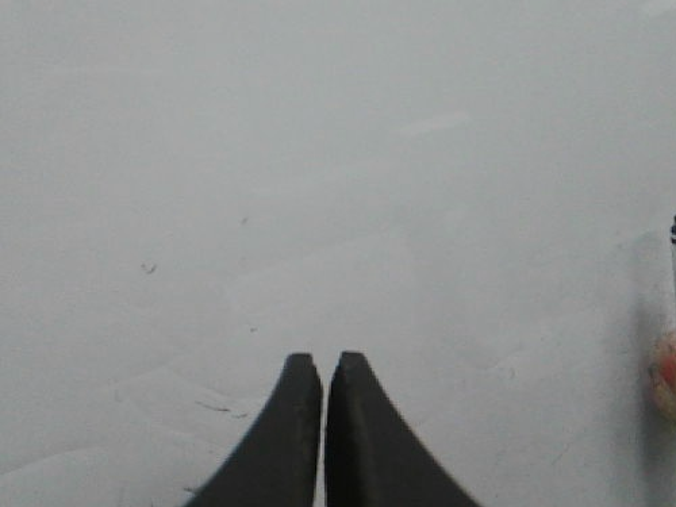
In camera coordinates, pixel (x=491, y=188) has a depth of 0.209m.
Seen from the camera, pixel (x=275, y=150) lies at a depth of 0.192m.
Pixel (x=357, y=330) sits 0.206m from the camera.
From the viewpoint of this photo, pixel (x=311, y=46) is 0.190m away.
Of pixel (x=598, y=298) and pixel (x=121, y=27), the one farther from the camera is pixel (x=598, y=298).
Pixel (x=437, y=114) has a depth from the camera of 0.201m.
